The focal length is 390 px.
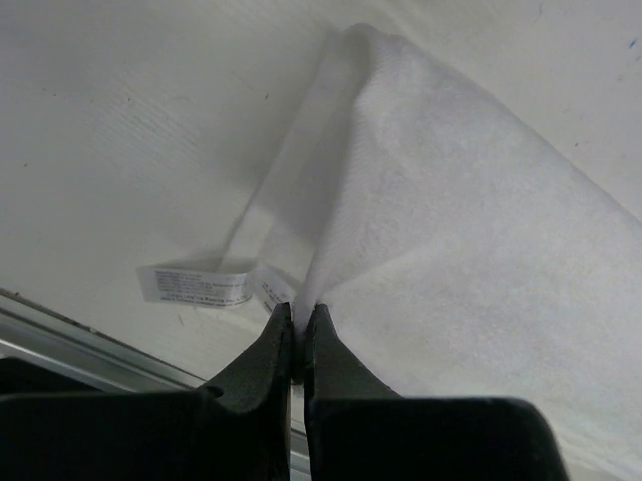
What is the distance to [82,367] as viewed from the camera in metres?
0.26

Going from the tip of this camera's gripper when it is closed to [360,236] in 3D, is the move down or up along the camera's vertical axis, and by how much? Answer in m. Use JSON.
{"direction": "up", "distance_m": 0.028}

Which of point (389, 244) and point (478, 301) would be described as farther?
point (478, 301)

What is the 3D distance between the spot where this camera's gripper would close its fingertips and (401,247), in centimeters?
11.2

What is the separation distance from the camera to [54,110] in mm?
200

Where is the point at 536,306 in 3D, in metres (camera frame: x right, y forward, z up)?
(0.150, 0.279, -0.045)

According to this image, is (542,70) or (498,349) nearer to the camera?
(542,70)

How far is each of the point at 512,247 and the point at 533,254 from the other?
0.02 m

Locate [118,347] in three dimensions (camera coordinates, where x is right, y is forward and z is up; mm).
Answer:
(-141, 262, -70)

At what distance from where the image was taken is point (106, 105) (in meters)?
0.20

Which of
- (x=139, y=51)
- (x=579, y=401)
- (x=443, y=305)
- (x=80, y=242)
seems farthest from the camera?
(x=579, y=401)

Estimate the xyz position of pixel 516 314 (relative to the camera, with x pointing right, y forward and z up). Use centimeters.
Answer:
(13.5, 27.7, -5.0)

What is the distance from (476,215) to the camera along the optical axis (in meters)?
0.25

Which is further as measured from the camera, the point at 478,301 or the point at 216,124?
the point at 478,301

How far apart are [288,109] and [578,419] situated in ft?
1.12

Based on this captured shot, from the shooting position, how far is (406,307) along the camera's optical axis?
258mm

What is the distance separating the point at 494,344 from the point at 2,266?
1.060 feet

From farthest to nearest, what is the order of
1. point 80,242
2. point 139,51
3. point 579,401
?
point 579,401 → point 80,242 → point 139,51

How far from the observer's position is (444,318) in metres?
0.27

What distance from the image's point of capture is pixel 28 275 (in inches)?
9.12

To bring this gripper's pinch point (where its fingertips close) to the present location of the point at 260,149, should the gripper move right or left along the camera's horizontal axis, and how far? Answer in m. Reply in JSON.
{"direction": "left", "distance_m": 0.031}

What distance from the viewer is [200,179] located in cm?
22.6

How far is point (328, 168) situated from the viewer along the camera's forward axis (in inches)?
9.28

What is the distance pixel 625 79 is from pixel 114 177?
317 millimetres

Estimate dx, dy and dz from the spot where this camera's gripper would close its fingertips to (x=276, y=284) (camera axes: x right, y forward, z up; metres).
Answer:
(-0.026, 0.114, -0.003)

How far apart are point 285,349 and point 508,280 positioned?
217mm

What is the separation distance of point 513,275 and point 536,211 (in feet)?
0.15
